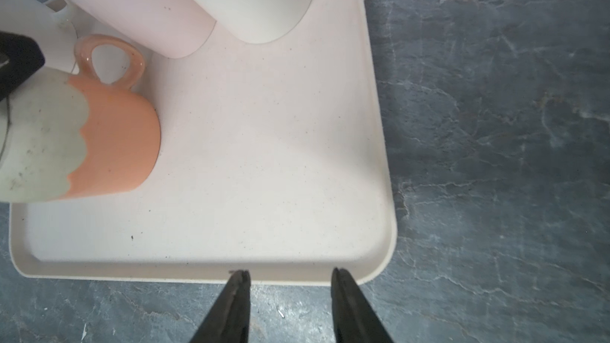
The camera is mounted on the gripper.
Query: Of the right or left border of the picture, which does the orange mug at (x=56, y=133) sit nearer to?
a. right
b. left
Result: b
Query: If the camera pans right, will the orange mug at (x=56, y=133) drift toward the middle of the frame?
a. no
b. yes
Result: a
